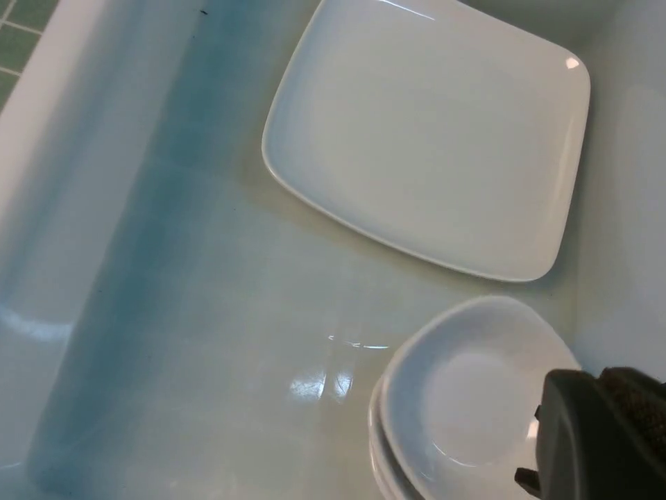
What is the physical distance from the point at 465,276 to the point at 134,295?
23.5 cm

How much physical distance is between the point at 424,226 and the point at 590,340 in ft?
0.482

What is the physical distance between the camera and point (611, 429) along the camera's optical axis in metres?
0.093

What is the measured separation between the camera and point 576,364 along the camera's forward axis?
427mm

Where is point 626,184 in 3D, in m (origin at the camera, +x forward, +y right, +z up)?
(0.458, 0.216, 0.048)

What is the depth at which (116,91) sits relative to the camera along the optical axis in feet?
1.233

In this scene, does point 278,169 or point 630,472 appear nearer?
point 630,472

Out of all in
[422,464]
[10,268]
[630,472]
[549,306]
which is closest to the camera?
[630,472]

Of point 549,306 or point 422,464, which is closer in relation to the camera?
point 422,464

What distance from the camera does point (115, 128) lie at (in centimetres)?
39.2

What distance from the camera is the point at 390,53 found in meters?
0.506

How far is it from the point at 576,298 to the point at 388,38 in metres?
0.256

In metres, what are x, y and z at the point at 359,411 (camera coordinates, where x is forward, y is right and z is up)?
(0.415, 0.017, -0.107)

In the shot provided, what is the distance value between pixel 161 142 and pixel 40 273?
154 millimetres

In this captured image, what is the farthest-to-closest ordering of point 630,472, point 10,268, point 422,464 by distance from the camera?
1. point 422,464
2. point 10,268
3. point 630,472

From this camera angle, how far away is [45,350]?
371mm

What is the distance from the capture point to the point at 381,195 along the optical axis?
18.15 inches

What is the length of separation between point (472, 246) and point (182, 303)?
20.8 centimetres

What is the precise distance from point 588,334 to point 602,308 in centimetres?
2.2

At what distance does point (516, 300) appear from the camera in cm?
46.5

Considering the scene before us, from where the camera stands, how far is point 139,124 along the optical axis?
432mm

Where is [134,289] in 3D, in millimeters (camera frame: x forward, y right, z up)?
(415, -130, -26)
